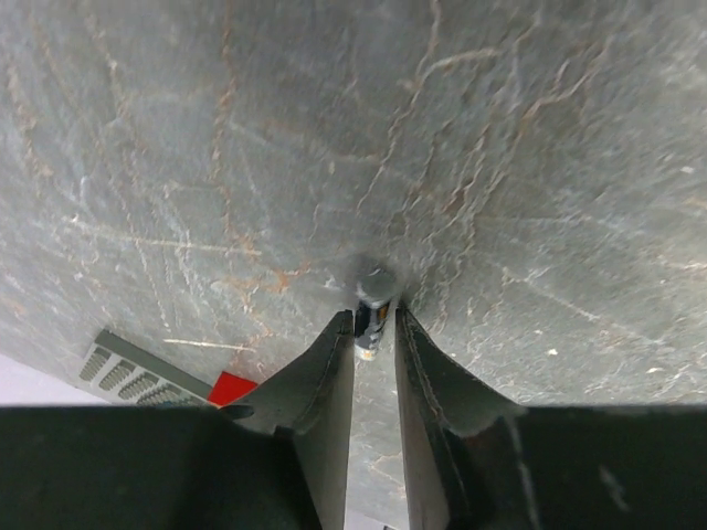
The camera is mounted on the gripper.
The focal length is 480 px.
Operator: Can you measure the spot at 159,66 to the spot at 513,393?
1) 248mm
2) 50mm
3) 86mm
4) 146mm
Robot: 4
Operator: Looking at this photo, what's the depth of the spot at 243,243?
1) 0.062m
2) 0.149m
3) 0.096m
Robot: 2
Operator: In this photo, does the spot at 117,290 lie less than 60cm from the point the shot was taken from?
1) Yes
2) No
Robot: 1
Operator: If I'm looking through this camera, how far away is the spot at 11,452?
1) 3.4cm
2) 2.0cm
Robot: 1
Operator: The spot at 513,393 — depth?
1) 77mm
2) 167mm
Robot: 2
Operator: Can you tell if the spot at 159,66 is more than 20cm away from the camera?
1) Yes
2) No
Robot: 2
